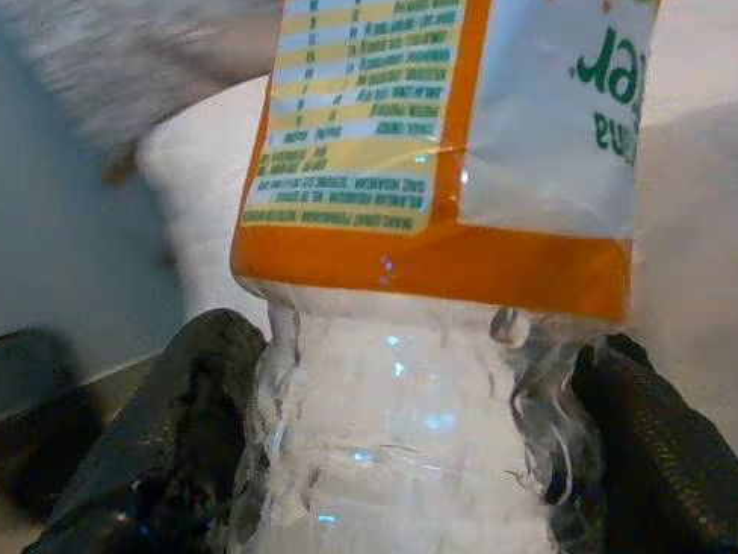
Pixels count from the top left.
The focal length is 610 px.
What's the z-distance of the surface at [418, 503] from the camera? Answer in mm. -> 67
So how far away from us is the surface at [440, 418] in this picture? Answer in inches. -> 2.6
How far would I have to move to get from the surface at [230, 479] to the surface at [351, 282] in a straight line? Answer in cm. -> 2.9
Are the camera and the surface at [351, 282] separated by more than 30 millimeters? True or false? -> true
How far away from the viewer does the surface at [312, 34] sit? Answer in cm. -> 7.3
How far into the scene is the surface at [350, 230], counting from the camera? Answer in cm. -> 6.5
